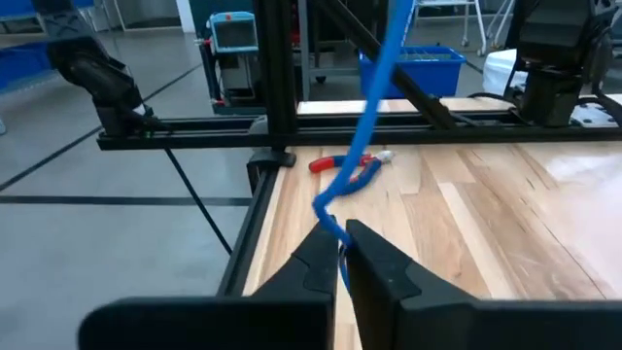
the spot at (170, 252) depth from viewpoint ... 130.9 cm.
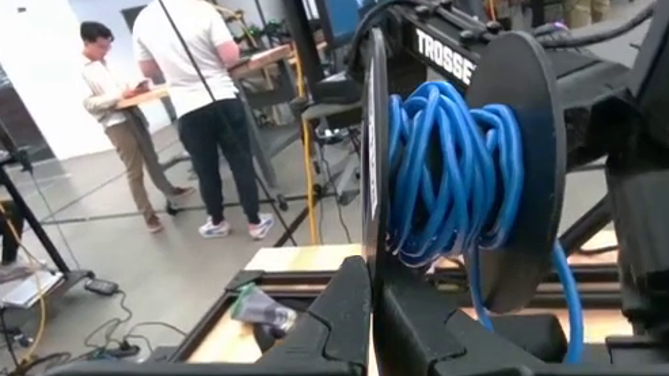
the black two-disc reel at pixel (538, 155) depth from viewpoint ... 10.2 cm.
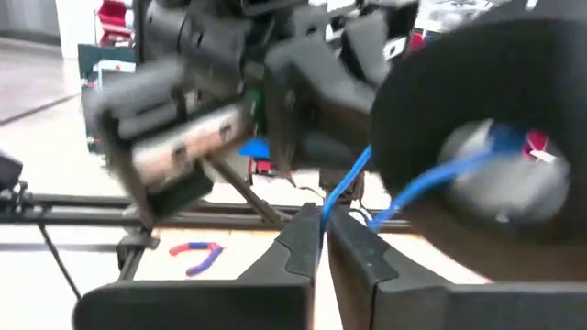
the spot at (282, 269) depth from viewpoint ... 6.1 cm.
